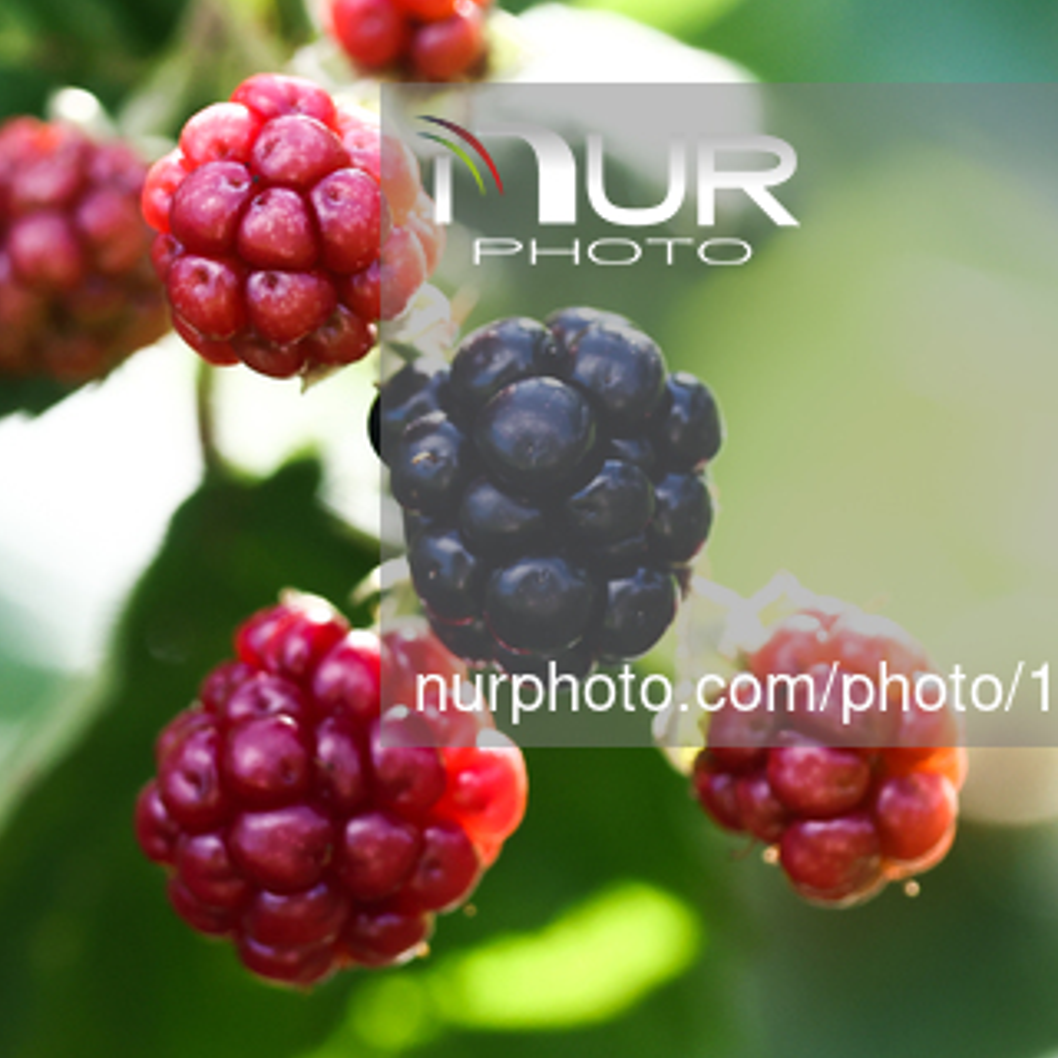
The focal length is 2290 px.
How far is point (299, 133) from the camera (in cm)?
12.1
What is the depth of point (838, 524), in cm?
12.6
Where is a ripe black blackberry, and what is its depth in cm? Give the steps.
Pixel: (550, 490)
Endpoints: (550, 666), (553, 315)
Apparent size = √((553 - 550)² + (666 - 315)²) = 351 px
True size ≈ 1.8 cm
Depth = focal length · true size / apparent size = 2290 · 1.8 / 351 = 11.7 cm
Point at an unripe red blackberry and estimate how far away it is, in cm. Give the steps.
Pixel: (322, 798)
Endpoints: (295, 983), (345, 623)
Apparent size = √((345 - 295)² + (983 - 623)²) = 363 px
True size ≈ 2.0 cm
Depth = focal length · true size / apparent size = 2290 · 2.0 / 363 = 12.6 cm
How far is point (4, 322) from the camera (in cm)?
15.2
